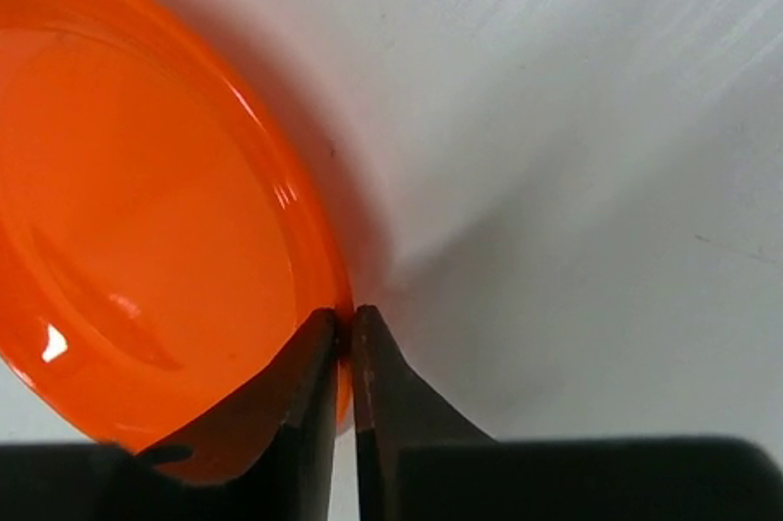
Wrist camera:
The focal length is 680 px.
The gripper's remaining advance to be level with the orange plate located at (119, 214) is 4 cm.
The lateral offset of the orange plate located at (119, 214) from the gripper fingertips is 6 cm to the left.
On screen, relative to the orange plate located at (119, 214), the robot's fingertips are lower.
